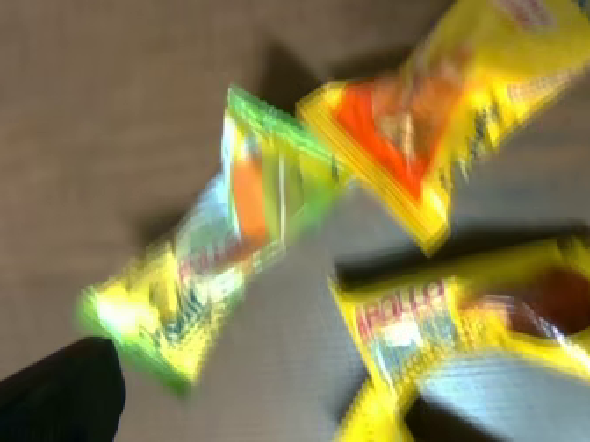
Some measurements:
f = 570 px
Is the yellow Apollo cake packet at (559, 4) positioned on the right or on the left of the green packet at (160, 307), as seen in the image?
right

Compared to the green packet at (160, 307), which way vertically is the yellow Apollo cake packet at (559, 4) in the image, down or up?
up

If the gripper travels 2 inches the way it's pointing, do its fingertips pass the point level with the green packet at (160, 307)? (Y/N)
N

